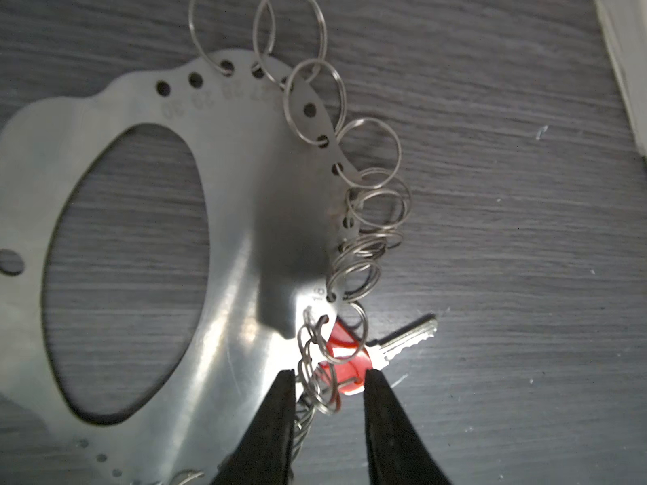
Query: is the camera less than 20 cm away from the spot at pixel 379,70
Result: Yes
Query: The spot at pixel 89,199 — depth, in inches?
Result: 3.5 in
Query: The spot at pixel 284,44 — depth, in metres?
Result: 0.082 m
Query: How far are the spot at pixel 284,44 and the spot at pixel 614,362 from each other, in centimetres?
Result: 22.9 cm
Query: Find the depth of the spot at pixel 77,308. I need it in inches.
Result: 3.9 in
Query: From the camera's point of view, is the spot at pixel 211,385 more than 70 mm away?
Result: Yes
